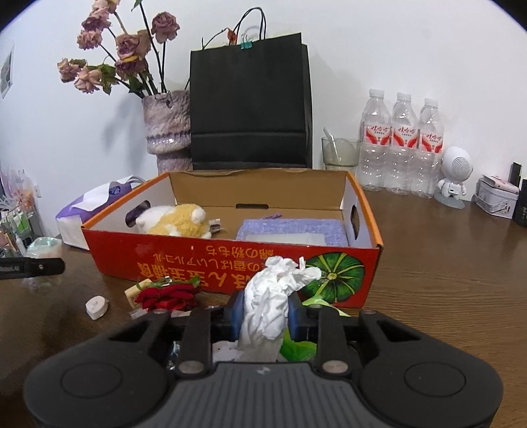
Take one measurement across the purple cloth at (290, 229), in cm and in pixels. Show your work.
Actual size ~ 14.3 cm
Endpoints: (241, 226), (345, 233)
Apparent size = sqrt((345 - 241)**2 + (233 - 226)**2) = 104 px
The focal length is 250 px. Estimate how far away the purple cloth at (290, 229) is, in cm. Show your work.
Depth = focal length * actual size / apparent size = 250 * 14.3 / 104 = 34.4 cm
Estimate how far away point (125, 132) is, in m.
0.663
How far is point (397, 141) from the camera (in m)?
0.424
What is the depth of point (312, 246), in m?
0.187
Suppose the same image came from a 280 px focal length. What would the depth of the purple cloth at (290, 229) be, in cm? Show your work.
Depth = focal length * actual size / apparent size = 280 * 14.3 / 104 = 38.5 cm
